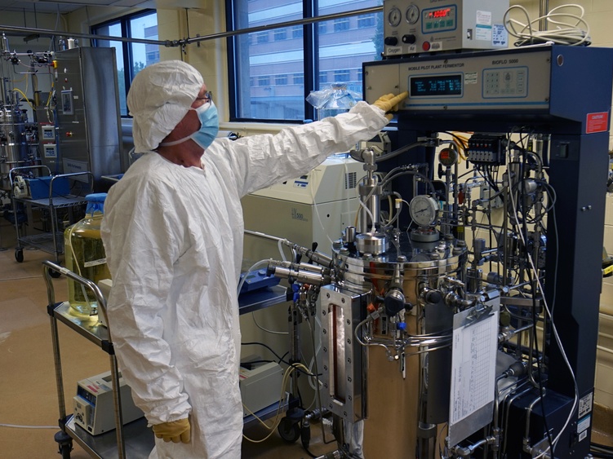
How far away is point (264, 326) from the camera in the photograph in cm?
280

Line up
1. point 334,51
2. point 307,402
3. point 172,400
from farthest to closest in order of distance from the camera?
point 334,51 → point 307,402 → point 172,400

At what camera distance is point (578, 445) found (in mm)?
1849

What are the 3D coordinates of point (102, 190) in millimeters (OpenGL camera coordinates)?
(-1969, 378, -5794)

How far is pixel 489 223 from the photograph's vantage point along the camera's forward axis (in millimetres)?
1903

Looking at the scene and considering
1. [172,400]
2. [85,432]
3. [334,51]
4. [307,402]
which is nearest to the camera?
[172,400]

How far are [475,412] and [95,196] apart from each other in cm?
171

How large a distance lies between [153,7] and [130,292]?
5.45 m

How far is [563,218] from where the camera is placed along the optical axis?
1.64m

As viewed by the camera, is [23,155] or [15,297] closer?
[15,297]

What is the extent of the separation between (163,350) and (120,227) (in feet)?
1.09

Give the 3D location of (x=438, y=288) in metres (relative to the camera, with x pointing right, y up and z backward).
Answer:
(0.34, -0.15, -1.54)

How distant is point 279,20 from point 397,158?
10.0 feet

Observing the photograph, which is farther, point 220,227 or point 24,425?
point 24,425

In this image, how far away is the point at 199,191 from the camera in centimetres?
158

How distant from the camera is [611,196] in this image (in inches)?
97.9

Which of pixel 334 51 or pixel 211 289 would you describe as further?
pixel 334 51

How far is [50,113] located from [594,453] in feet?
18.9

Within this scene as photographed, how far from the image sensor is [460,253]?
1.60 meters

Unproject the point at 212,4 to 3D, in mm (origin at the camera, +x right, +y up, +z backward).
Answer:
(-773, 1856, -4938)

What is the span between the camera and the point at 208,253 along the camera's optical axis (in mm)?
1583

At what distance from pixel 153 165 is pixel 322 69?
9.99 feet

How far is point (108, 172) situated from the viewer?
19.0 ft
